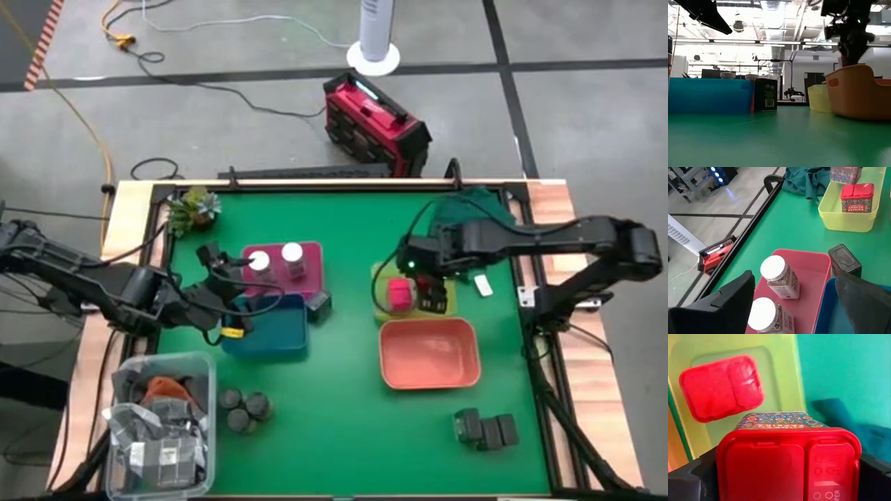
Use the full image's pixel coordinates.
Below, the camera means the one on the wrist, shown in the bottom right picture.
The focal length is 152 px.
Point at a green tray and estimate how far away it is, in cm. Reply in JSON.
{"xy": [784, 389], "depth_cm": 22.4}
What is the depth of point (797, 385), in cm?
22.8
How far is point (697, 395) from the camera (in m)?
0.123
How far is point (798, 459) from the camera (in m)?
0.064
